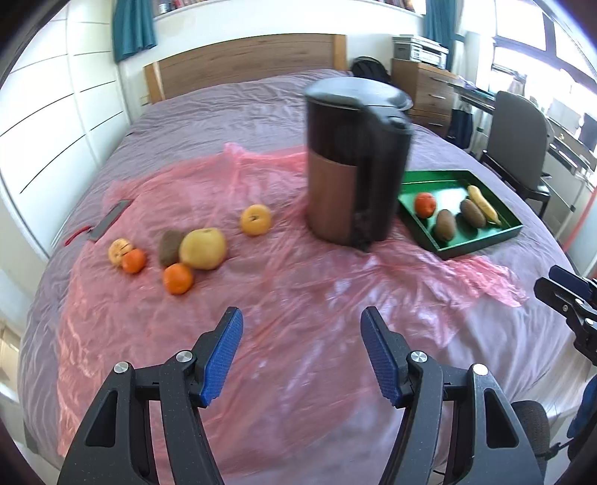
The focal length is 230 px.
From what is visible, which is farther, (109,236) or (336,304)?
(109,236)

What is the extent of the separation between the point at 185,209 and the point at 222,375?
15.79 inches

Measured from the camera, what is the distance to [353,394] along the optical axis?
0.201 metres

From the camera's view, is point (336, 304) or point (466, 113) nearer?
point (336, 304)

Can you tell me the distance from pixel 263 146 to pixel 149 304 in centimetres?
50.4

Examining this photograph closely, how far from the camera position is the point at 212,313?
27.8 centimetres

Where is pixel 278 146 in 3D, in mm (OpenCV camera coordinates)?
(-58, -297, 594)

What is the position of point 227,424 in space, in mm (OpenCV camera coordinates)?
(-75, 179, 180)

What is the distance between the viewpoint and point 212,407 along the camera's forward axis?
0.633 ft

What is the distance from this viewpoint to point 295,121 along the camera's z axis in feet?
2.511

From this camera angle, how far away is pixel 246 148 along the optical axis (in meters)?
0.595

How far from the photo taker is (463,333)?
8.85 inches

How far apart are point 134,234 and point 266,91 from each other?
1145mm

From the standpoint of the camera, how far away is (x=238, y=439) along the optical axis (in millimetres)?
169

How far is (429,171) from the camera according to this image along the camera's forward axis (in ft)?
1.468

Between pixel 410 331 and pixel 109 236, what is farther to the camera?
pixel 109 236

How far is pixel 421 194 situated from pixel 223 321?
15.21 inches

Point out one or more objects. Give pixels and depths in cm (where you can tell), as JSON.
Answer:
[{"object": "red cord", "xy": [76, 233]}, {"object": "pear", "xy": [202, 249], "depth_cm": 31.1}, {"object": "kiwi", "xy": [170, 248], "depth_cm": 33.6}, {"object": "yellow fruit", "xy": [256, 219], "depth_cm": 36.3}, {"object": "pink plastic sheet", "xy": [299, 284], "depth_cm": 29.4}, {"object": "small apple", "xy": [119, 249], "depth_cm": 33.2}]
